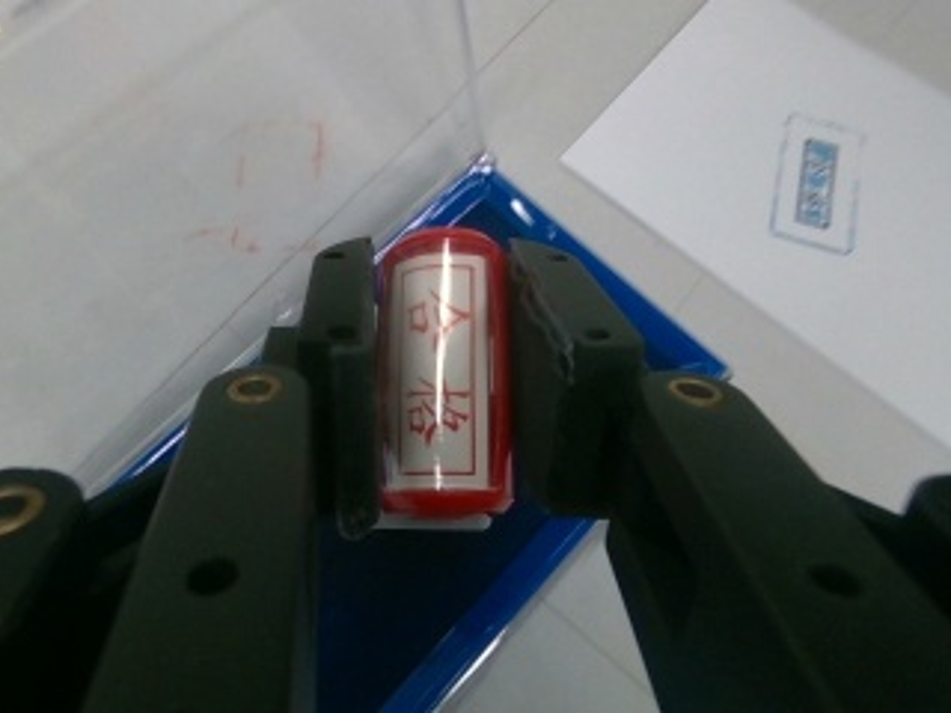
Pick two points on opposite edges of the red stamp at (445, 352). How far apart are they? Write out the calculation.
Actual size: about 4.9 cm
Edges: (445, 227), (445, 524)
Size in pixels = 524 - 227 = 297 px
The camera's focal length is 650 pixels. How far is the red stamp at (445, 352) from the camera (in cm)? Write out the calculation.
Depth = focal length * actual size / size in pixels = 650 * 4.9 / 297 = 10.7 cm
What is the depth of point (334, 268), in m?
0.105
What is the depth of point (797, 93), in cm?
20.3
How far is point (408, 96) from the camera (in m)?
0.199
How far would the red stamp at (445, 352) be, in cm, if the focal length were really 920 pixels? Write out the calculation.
Depth = focal length * actual size / size in pixels = 920 * 4.9 / 297 = 15.2 cm
